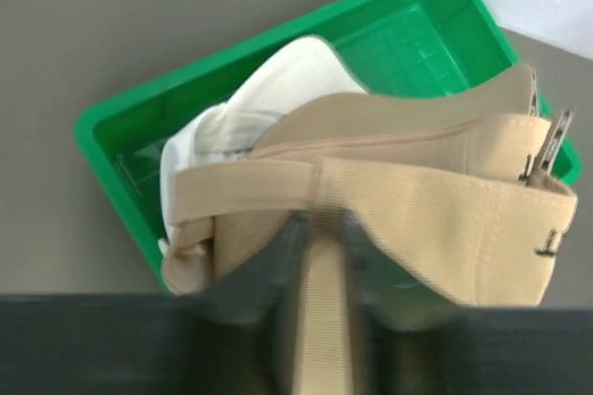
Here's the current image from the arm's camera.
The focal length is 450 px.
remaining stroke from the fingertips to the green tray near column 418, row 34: 32.2 centimetres
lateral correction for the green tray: right
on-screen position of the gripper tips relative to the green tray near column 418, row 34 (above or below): below
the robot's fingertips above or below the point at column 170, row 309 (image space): above
